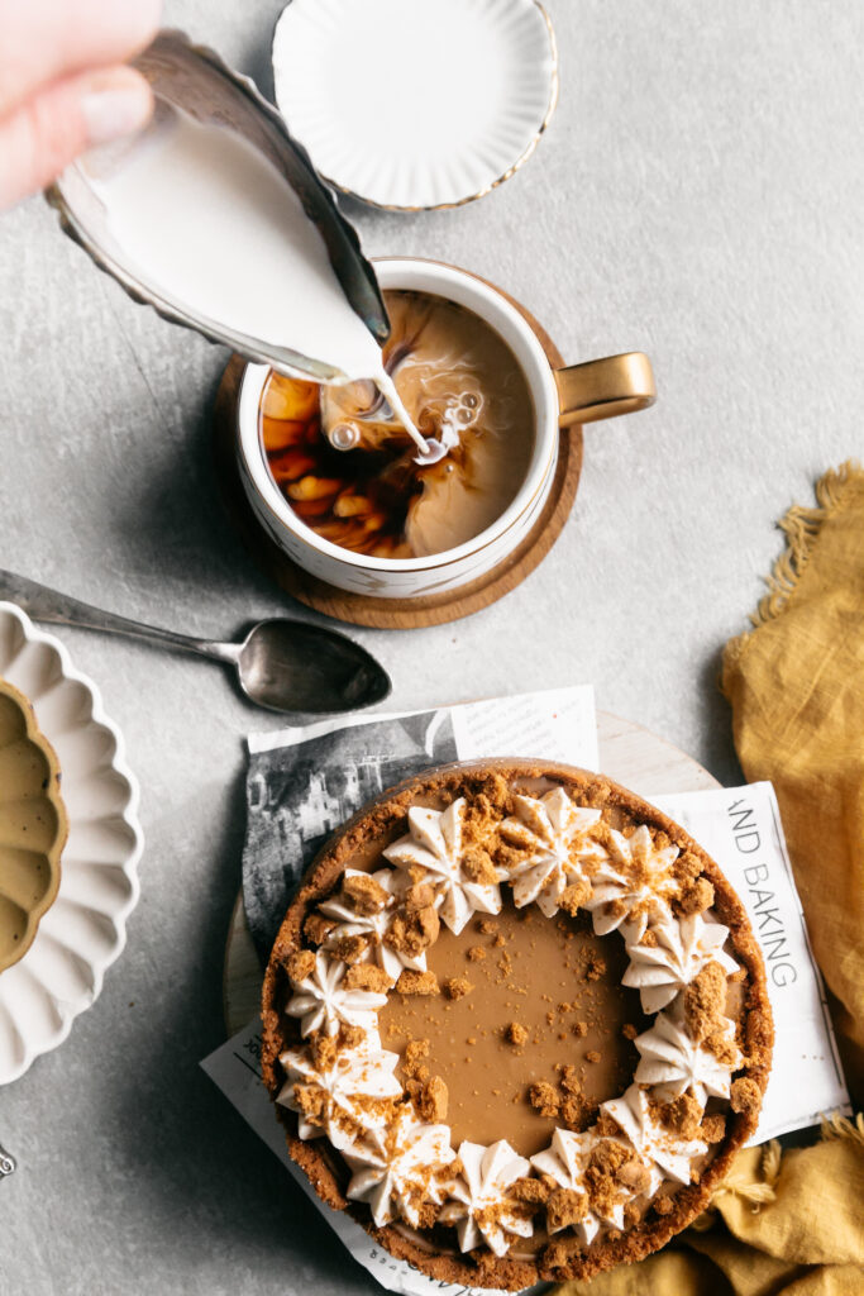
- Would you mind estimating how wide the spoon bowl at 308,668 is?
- 2.7 centimetres, roughly.
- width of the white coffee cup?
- Somewhere near 9.5 centimetres.
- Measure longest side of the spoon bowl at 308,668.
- 4.9 centimetres, roughly.
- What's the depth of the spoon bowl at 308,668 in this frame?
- The camera is 55.5 centimetres from the spoon bowl at 308,668.
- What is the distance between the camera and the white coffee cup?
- 51.7 centimetres from the camera.
